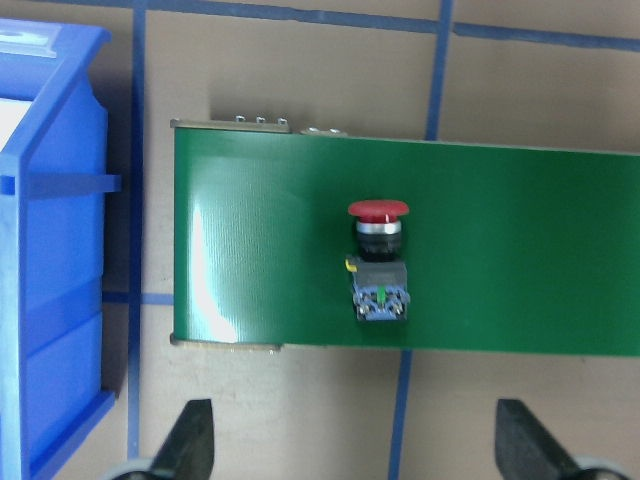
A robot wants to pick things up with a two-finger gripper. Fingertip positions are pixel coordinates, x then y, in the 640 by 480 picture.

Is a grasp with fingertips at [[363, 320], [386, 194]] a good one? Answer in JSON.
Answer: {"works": true}

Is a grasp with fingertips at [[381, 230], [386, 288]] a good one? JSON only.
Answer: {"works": false, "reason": "too_narrow"}

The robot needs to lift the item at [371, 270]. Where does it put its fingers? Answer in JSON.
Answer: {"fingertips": [[317, 264], [430, 259]]}

